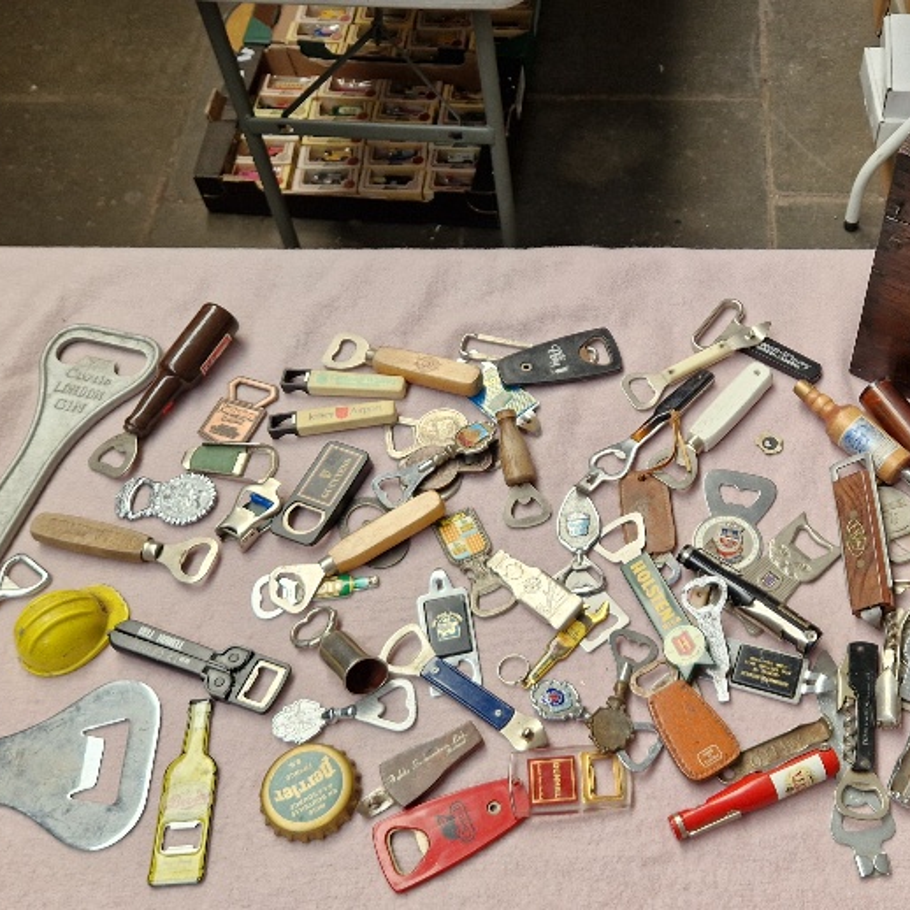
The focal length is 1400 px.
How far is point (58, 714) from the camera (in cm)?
98.5
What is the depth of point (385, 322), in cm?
118.2
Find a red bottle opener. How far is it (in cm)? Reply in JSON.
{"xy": [450, 830], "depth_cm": 93.5}
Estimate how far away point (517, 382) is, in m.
1.131
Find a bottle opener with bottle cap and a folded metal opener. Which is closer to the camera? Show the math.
Bottle opener with bottle cap: pixel (48, 441), depth ≈ 110.8 cm
Folded metal opener: pixel (208, 664), depth ≈ 99.2 cm
Depths: 99.2 < 110.8
Answer: folded metal opener
